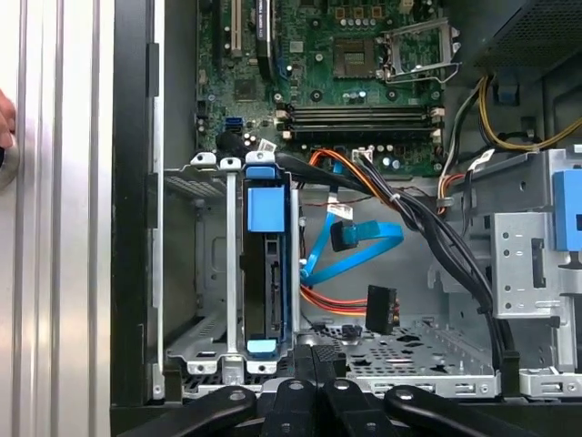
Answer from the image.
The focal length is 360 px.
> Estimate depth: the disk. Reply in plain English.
Somewhere near 21.7 cm.
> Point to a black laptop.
I can't find the black laptop in this picture.
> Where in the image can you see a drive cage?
(x=229, y=274)
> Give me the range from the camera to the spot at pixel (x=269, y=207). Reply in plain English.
It's 21.4 cm away.
